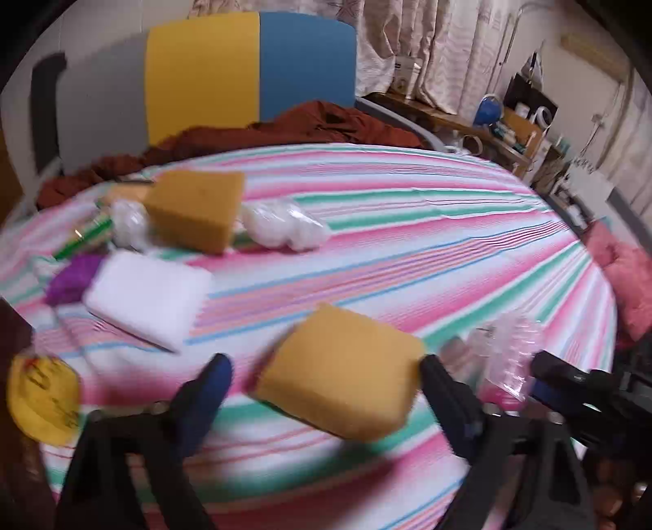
Input: The point at (157, 265) — depth?
Output: 14.6 cm.
Input: Which of the rust-coloured cloth @ (285, 126) and the white foam block @ (149, 300) is the camera farther from?
Output: The rust-coloured cloth.
Input: Is the separation between the tan sponge @ (340, 373) and the camera under 20 cm?
Output: Yes.
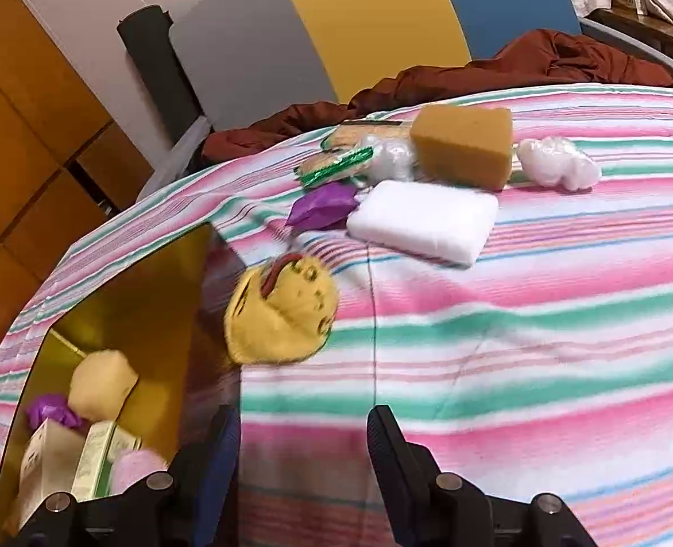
Input: The point at (65, 128) — depth?
Output: 89.4 cm.
Input: Which of the rust-red cloth @ (511, 62) and the point at (455, 222) is the camera farther from?
Output: The rust-red cloth @ (511, 62).
Input: Is the separation between the brown sponge @ (463, 146) and the camera under 10 cm?
Output: No.
